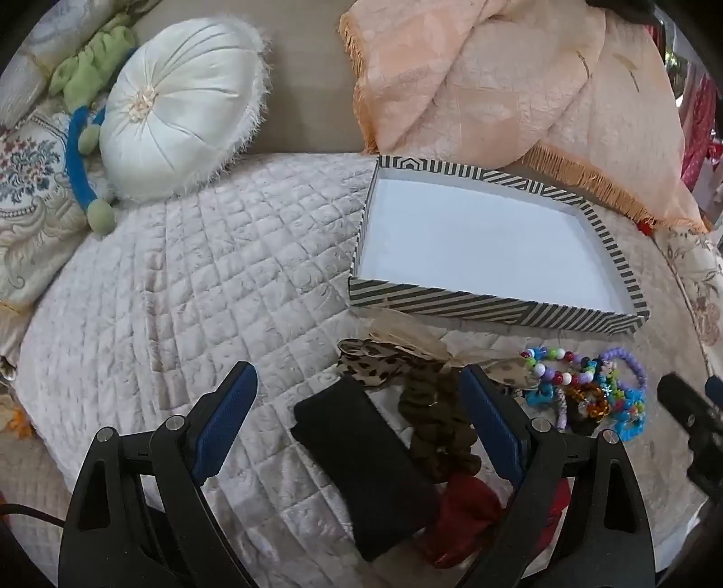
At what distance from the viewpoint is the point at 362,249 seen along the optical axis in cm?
27.1

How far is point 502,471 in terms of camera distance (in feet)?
0.213

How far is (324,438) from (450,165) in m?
0.348

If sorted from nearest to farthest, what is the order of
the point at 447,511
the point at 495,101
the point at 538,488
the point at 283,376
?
the point at 538,488, the point at 447,511, the point at 283,376, the point at 495,101

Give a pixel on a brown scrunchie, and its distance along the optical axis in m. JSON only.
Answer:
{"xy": [436, 425], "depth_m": 0.152}

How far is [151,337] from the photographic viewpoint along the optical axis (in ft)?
0.679

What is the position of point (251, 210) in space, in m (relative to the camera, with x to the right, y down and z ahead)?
(-0.138, -0.113, 0.334)

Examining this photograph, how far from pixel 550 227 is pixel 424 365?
0.290m

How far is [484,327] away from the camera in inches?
8.59

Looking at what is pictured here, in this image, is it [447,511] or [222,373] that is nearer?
[447,511]

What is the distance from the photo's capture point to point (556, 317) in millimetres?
197

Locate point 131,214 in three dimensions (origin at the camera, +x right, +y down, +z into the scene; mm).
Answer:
(-402, -146, 358)

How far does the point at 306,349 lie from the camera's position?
0.208m

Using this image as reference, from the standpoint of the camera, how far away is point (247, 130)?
34.5cm

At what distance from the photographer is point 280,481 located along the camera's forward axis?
144 millimetres

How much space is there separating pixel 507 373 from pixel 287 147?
0.534 meters

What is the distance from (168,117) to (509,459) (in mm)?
522

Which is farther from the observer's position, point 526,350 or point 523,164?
point 523,164
